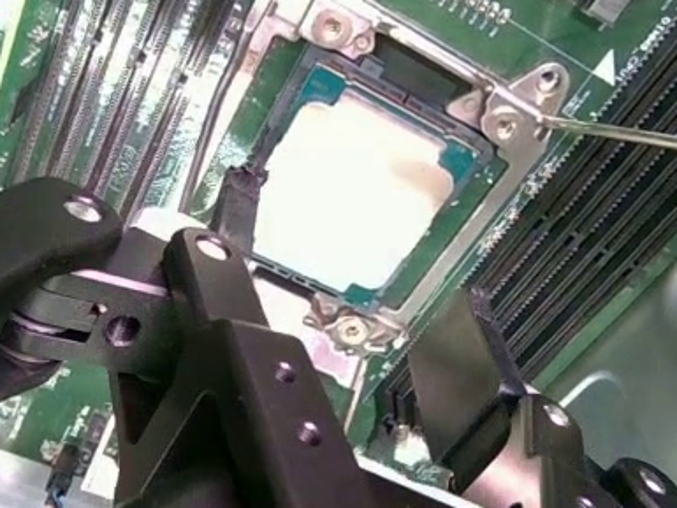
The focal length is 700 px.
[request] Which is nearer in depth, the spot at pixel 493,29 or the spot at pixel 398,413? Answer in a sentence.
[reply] It looks like the spot at pixel 493,29 is nearer.
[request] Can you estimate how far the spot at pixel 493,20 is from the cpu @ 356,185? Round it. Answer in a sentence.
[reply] It comes to 2 inches.
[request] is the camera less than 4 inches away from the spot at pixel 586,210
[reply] No
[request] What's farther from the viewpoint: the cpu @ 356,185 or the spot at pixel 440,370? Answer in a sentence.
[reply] The cpu @ 356,185 is farther.
